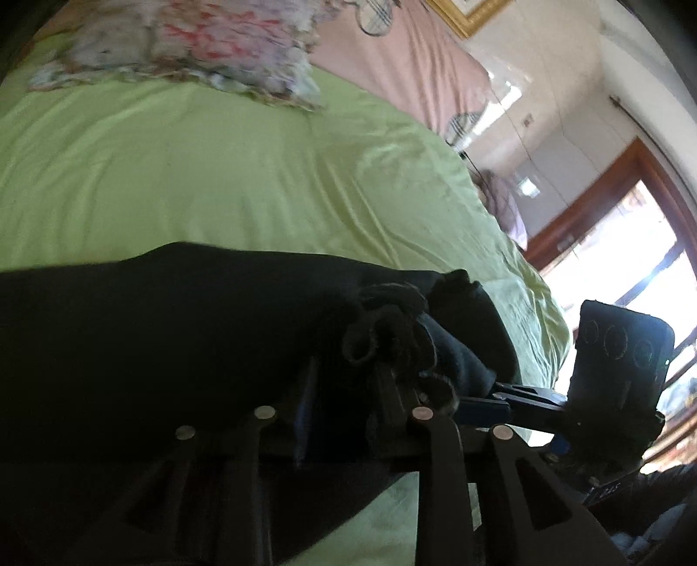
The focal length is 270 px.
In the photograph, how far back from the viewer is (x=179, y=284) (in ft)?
0.35

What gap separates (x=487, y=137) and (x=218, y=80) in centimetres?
133.3

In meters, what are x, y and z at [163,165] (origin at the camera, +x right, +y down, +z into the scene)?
(-0.136, -0.097, 0.154)

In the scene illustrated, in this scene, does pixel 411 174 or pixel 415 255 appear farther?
pixel 411 174

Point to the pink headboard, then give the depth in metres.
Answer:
(401, 65), 0.461 metres

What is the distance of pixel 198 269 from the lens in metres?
0.11

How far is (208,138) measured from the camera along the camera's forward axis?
7.75 inches

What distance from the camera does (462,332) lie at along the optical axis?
0.611 feet

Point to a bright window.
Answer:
[632, 244]

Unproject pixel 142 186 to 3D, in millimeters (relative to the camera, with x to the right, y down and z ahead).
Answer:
(-137, -73, 135)

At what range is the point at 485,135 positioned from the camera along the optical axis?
1.05 meters

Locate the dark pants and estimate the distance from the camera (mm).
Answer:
[174, 331], 96 mm

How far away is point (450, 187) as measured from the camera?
533 millimetres

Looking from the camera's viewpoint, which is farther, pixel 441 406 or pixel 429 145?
pixel 429 145

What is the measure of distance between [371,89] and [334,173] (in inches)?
15.56

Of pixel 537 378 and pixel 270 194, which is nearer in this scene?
pixel 270 194

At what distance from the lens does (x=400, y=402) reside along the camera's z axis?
83mm

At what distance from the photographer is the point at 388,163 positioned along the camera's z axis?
0.39 m

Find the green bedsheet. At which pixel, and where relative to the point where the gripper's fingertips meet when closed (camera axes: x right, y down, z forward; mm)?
(218,174), offset (-100, -130, 55)

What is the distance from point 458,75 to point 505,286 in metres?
0.67

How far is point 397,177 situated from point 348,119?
0.516ft
